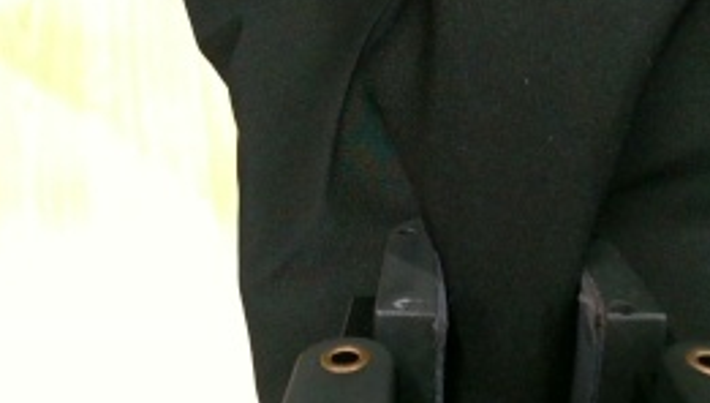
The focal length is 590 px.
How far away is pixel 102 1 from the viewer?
1.639ft

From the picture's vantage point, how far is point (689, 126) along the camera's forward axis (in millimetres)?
93

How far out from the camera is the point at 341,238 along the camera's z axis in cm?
13.0

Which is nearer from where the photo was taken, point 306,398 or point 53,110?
point 306,398

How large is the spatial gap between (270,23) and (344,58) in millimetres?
25

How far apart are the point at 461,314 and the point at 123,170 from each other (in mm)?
404

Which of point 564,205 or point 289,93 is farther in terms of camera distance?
point 289,93

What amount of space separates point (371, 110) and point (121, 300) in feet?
1.082

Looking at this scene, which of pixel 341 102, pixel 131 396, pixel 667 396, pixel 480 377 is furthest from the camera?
pixel 131 396

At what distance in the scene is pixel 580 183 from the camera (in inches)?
3.22

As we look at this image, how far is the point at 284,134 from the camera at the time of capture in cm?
14.2

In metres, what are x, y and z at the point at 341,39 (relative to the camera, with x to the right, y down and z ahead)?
(-0.003, -0.036, 0.135)

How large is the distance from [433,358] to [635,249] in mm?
46

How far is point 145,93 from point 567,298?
44.1 cm

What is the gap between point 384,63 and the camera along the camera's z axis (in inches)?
4.95

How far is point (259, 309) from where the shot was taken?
0.141 metres

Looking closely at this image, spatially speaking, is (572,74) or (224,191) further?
(224,191)

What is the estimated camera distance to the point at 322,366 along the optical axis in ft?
0.224

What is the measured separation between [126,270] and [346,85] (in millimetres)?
328

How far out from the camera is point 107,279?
1.359 feet

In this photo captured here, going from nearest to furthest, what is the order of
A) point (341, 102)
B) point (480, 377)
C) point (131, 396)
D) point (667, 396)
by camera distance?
point (667, 396) < point (480, 377) < point (341, 102) < point (131, 396)

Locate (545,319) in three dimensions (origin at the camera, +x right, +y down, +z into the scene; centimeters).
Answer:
(2.7, 1.6, 7.9)

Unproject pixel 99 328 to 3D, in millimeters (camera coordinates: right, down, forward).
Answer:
(-162, 82, 402)
